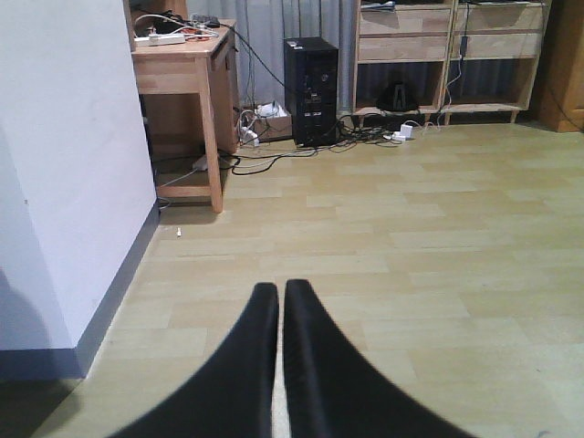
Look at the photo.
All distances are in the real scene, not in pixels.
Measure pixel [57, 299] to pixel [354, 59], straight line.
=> I get 7.8ft.
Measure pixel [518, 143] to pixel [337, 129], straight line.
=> I get 3.6ft.
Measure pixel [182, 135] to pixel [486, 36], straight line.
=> I get 6.5ft.
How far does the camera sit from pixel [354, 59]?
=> About 9.6ft.
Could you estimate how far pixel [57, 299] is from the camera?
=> Somewhere near 3.7ft.
